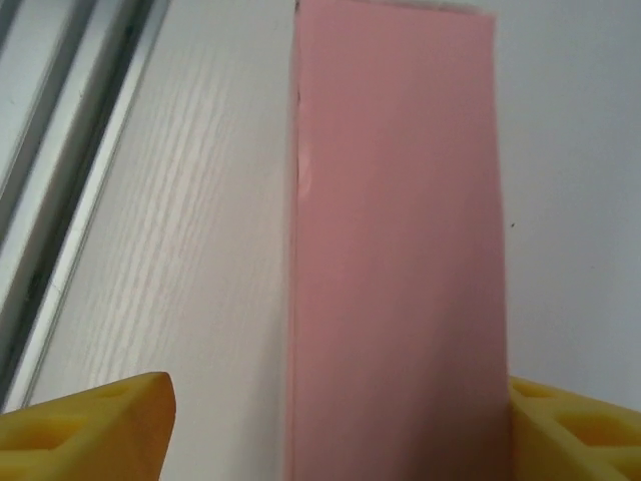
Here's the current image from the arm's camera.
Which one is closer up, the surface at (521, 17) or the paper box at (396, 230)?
The paper box at (396, 230).

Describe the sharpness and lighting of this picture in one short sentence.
The picture is slightly soft and grainy, with dim, muted lighting.

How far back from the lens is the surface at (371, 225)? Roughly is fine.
3 inches.

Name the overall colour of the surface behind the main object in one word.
Grey

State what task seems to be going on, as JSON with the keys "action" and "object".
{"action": "gripping or approaching", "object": "pink rectangular block or box"}

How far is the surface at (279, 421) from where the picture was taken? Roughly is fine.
6 inches.

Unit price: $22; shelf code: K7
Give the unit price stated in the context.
$22

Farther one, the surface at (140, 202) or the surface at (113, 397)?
The surface at (140, 202).

